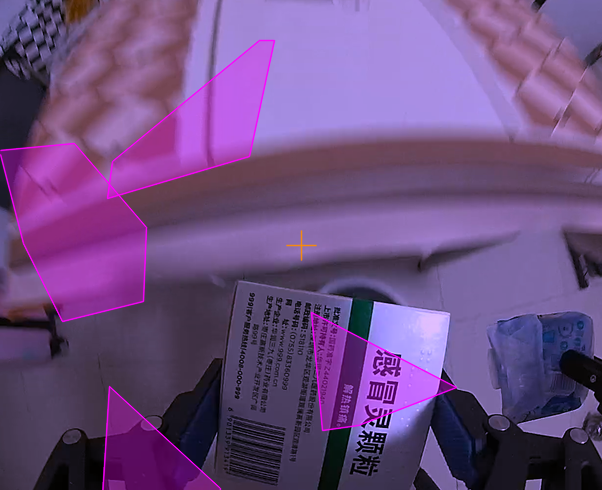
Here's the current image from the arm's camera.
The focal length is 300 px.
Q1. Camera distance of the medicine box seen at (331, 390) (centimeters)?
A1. approx. 8.7 cm

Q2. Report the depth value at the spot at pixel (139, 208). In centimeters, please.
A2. approx. 18.6 cm

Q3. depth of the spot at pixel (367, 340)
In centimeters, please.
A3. approx. 9.1 cm

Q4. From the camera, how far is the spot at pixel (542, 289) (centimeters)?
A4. approx. 83.6 cm

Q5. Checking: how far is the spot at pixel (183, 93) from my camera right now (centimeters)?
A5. approx. 19.6 cm

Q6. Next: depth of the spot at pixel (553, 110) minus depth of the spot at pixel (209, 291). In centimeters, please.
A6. approx. -70.3 cm

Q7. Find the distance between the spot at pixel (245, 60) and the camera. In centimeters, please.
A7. approx. 20.4 cm

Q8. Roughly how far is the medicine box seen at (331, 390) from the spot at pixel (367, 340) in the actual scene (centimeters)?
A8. approx. 2.0 cm

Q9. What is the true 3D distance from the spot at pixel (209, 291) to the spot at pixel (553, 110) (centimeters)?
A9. approx. 92.1 cm

